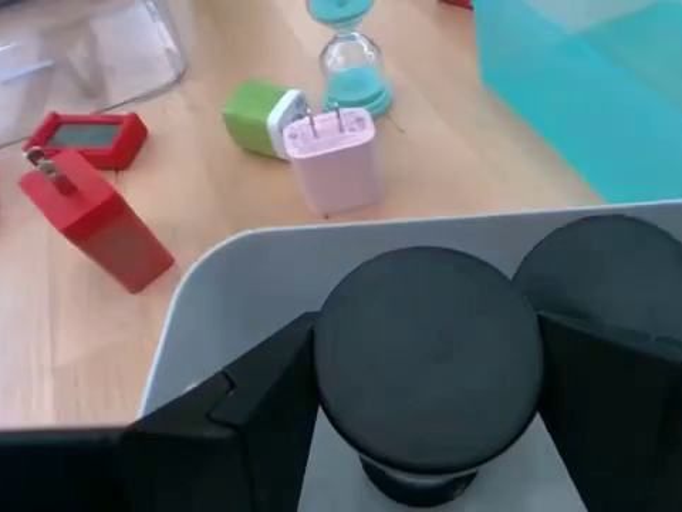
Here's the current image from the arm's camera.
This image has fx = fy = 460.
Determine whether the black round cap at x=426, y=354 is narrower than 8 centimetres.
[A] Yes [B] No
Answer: [A] Yes
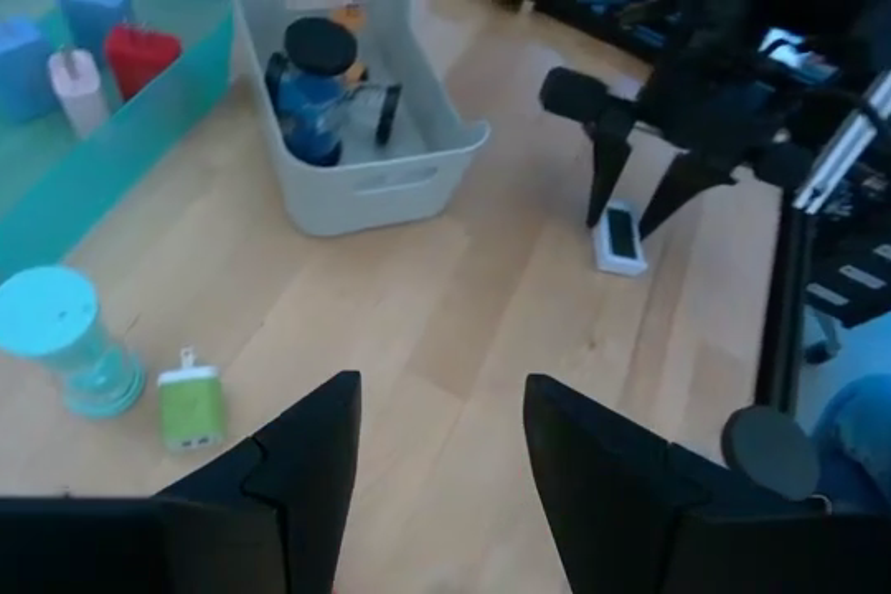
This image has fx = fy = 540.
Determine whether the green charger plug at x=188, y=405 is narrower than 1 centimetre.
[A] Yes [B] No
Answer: [B] No
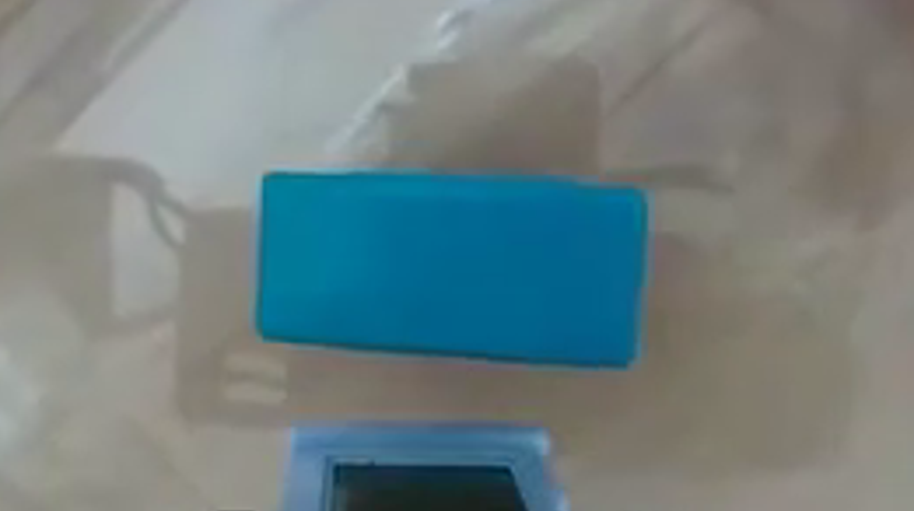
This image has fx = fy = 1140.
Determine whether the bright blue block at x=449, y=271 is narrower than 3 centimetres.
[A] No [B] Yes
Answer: [B] Yes
